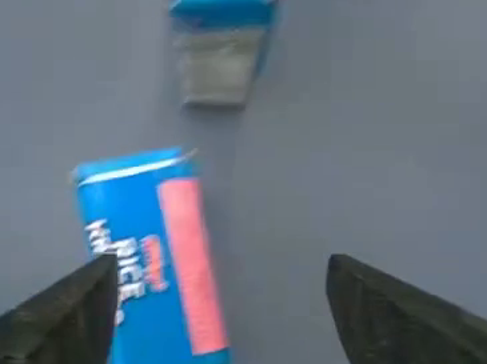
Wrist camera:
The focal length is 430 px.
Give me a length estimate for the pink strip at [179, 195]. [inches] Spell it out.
Two inches.
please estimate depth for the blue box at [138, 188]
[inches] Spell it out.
Six inches.
